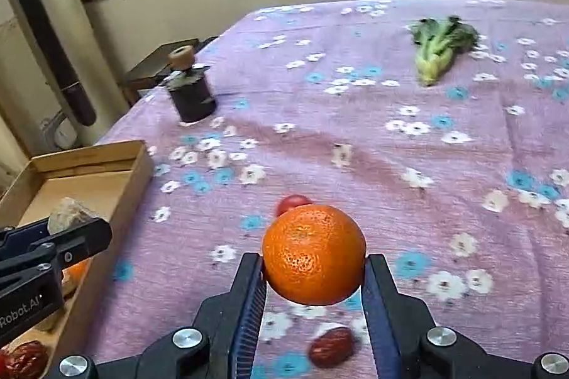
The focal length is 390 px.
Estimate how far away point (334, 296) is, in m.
0.110
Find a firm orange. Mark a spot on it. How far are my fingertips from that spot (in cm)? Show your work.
Where the fingertips would meet: pixel (314, 272), depth: about 12.9 cm
Firm orange: pixel (314, 254), depth: about 10.9 cm
Ahead = object depth - fingertip depth = 10.9 - 12.9 = -2.0 cm
Right of the fingertips: about 0.0 cm
Down from the fingertips: about -1.1 cm
Straight-line distance = sqrt(ahead^2 + right^2 + down^2) = sqrt((-2.0)^2 + 0.0^2 + (-1.1)^2) = 2.3 cm
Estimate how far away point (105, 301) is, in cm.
29.5
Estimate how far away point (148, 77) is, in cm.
151.7
